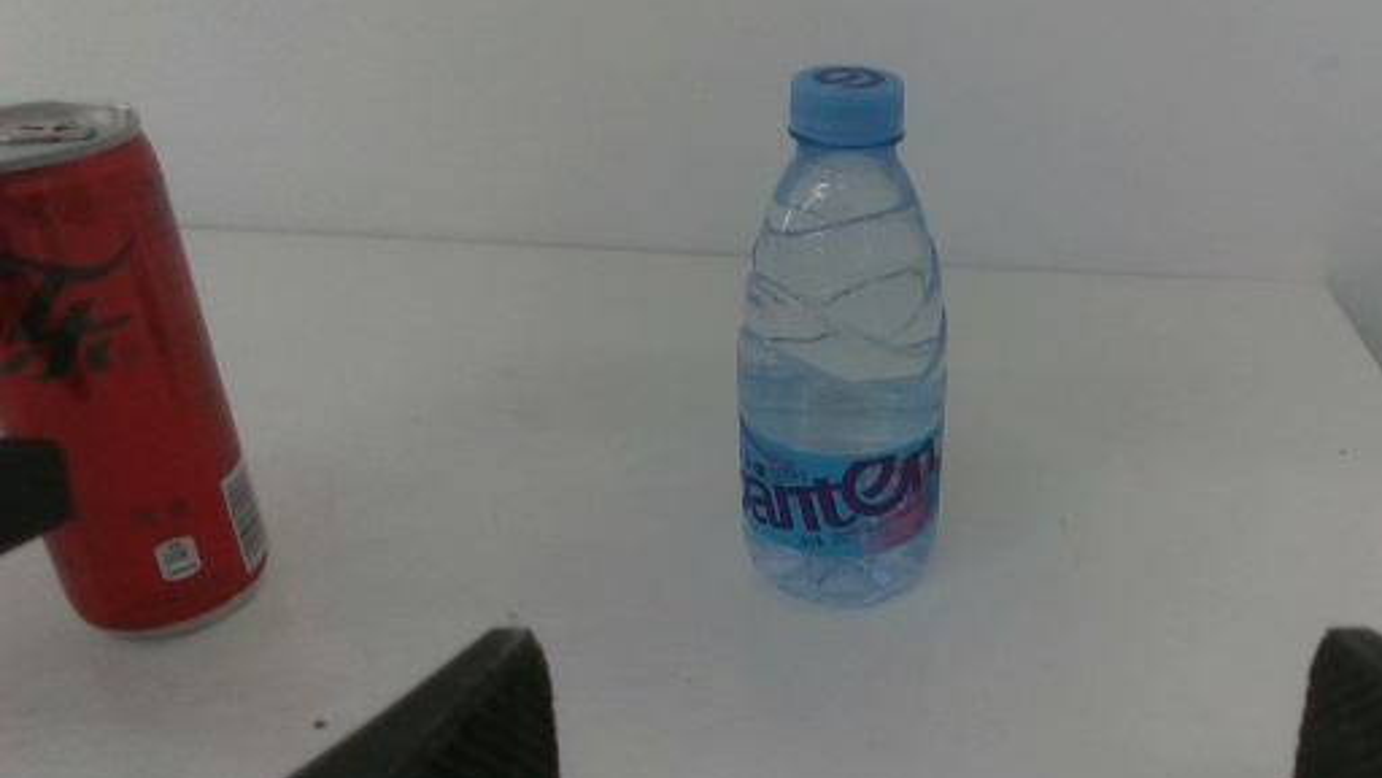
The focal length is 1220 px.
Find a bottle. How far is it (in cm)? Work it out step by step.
Position in the image: (843, 339)
Opposite edges: (842, 68), (842, 603)
Apparent size = 603 - 68 = 535 px
Actual size ≈ 16.5 cm
Distance = focal length · actual size / apparent size = 1220 · 16.5 / 535 = 37.6 cm
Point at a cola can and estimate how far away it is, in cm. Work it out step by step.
Position in the image: (112, 382)
Opposite edges: (26, 107), (175, 629)
Apparent size = √((175 - 26)² + (629 - 107)²) = 543 px
Actual size ≈ 15.3 cm
Distance = focal length · actual size / apparent size = 1220 · 15.3 / 543 = 34.4 cm
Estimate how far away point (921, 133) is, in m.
0.61
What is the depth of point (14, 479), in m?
0.28
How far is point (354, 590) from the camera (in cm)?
39.1
